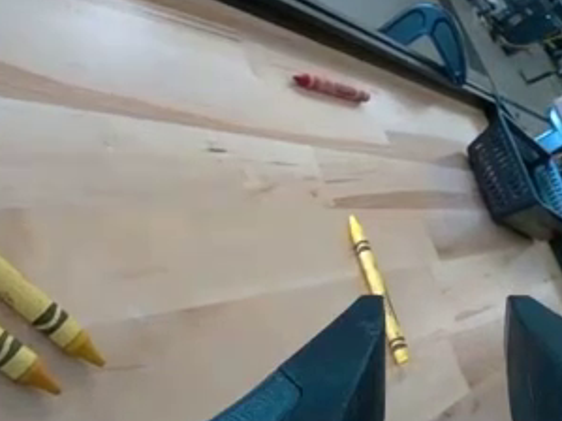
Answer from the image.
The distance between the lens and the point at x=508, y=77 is 480 cm.
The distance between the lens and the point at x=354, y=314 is 9 cm.
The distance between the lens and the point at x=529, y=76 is 478 cm.
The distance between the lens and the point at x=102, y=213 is 25 cm.
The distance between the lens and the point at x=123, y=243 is 25 cm.
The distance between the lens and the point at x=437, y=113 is 61 cm.
